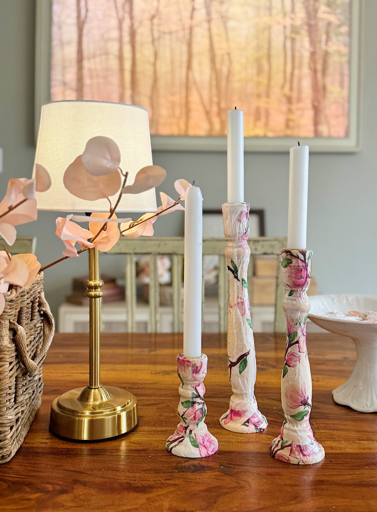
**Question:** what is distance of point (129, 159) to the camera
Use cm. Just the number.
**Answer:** 85.6

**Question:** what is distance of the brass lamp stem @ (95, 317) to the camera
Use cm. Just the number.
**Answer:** 88.1

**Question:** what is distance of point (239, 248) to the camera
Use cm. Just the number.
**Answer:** 86.5

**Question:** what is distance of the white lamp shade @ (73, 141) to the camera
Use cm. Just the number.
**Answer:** 83.8

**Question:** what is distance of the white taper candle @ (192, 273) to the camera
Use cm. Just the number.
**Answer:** 77.3

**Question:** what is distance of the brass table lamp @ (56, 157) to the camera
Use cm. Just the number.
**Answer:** 84.2

